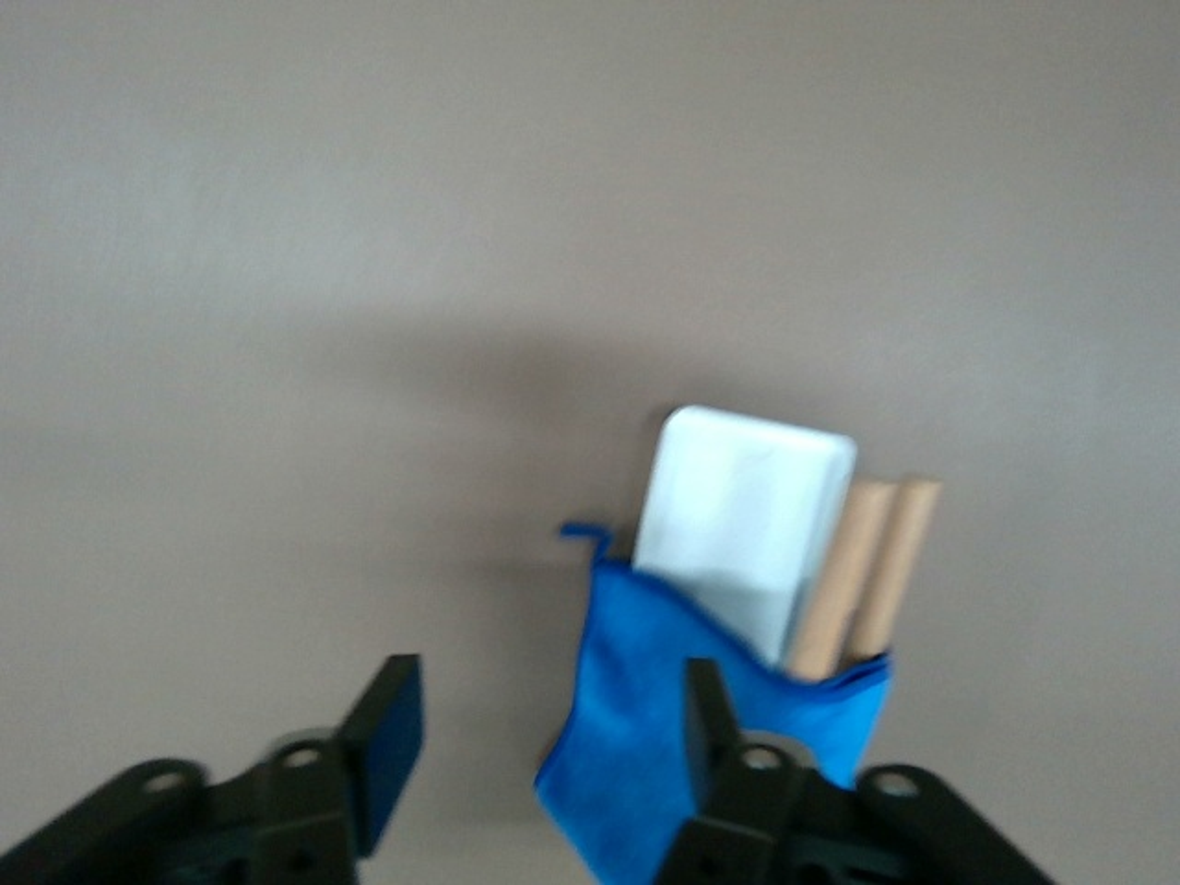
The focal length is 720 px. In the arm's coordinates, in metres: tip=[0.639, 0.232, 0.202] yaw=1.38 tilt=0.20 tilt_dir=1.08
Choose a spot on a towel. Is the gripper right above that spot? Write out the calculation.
Towel: pixel (646, 756)
Spot straight below the gripper: (499, 516)
Offset right in the image ≈ 0.062 m
Offset up in the image ≈ -0.108 m
Image right, in the arm's axes = (cos(yaw), sin(yaw)) = (cos(1.38), sin(1.38)) = (0.190, 0.982)
Image up, in the arm's axes = (-sin(yaw), cos(yaw)) = (-0.982, 0.190)
Move = offset right × image right + offset up × image up = 0.062 × (0.190, 0.982) + (-0.108) × (-0.982, 0.190) = (0.118, 0.040) m
Goal = tip + move = (0.639, 0.232) + (0.118, 0.040) = (0.757, 0.272) m
Distance to move = √(0.118² + 0.040²) = 0.125 m
Lined up (within 0.02 m)? 0.125 ≥ 0.02, so no
